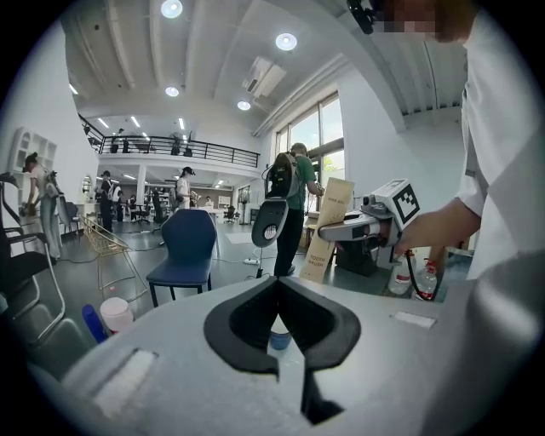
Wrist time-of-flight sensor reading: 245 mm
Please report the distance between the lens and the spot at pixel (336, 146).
Roughly 2.91 metres
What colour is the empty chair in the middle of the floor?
The chair is dark blue.
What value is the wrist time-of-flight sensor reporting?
The wrist time-of-flight sensor is reporting 245 mm.
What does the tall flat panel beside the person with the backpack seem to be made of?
It looks like it is made of cardboard.
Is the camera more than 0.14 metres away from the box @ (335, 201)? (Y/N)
Y
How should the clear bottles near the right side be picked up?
Grip them gently around the body and keep them upright, so they aren't crushed and anything inside doesn't spill.
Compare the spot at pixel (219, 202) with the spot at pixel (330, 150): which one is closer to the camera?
The spot at pixel (330, 150)
